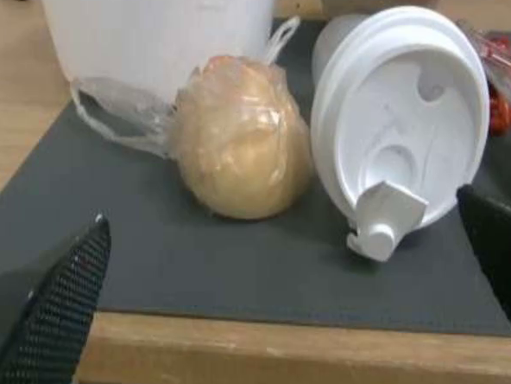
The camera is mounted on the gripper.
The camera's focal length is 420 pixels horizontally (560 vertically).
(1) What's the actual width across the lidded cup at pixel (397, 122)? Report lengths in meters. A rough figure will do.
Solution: 0.09
